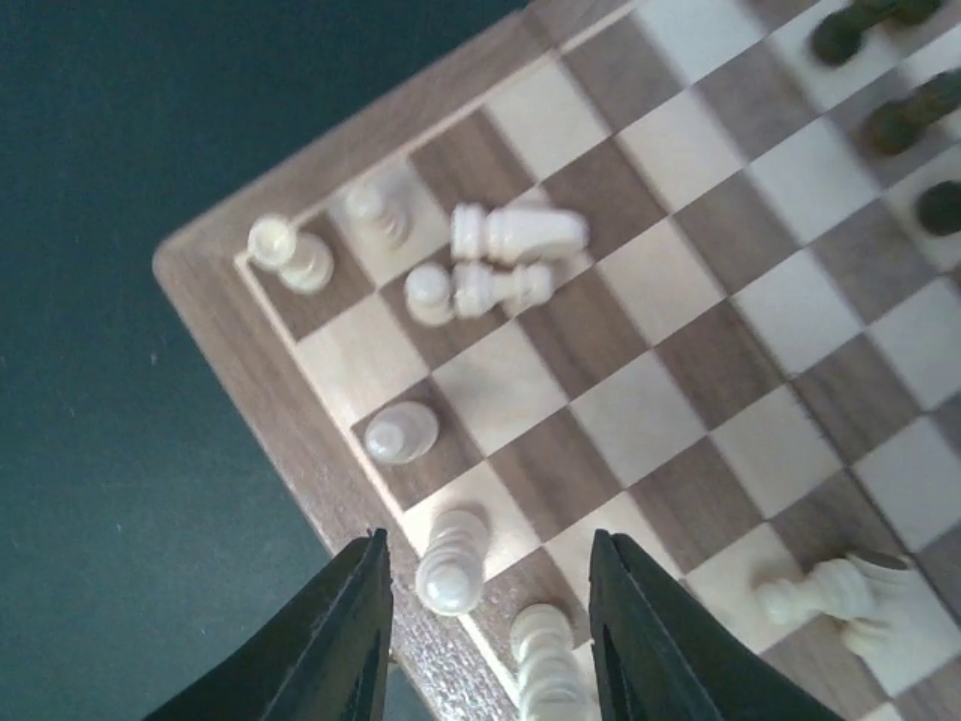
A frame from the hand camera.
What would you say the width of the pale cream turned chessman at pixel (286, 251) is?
1.3 centimetres

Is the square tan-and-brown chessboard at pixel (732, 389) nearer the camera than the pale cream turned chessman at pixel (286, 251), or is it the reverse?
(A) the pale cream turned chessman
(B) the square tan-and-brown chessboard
(A) the pale cream turned chessman

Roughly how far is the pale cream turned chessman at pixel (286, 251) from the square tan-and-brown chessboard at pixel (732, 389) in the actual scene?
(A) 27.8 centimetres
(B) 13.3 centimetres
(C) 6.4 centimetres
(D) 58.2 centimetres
(B) 13.3 centimetres

